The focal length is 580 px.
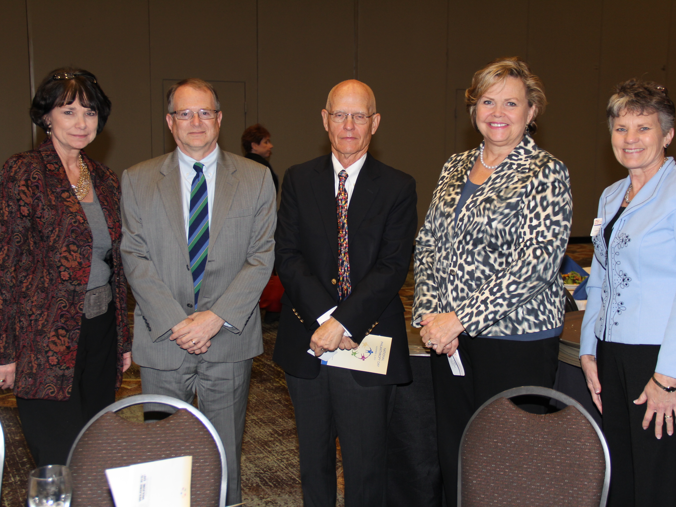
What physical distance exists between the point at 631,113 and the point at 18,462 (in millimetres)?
3359

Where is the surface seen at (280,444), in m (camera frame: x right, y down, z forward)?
(-0.33, 1.11, 3.42)

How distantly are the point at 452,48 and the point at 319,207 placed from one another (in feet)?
28.1

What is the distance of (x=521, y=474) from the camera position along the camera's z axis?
153 cm

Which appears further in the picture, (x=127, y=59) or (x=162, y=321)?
(x=127, y=59)

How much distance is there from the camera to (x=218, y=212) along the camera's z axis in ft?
7.31

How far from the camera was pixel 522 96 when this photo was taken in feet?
6.74

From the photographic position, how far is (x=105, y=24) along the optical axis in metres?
8.16

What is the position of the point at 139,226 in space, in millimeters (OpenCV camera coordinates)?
(-751, -103, 2235)

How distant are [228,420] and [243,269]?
577mm

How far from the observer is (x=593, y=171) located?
1092 cm

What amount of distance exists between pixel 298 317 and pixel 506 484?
0.98 metres

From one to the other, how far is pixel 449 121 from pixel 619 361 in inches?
340

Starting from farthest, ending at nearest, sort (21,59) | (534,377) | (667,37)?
(667,37) → (21,59) → (534,377)

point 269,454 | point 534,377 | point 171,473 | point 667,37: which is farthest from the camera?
point 667,37

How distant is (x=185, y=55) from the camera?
8583 mm

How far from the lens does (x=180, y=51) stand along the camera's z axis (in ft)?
28.1

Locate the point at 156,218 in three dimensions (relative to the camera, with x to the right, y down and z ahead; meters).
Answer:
(-0.68, -0.13, 2.22)

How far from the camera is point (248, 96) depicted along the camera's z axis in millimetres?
8976

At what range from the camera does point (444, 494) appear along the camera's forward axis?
94.5 inches

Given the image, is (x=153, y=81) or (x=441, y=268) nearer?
(x=441, y=268)

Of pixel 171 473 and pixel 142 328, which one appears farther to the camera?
pixel 142 328

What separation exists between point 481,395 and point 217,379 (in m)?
0.98
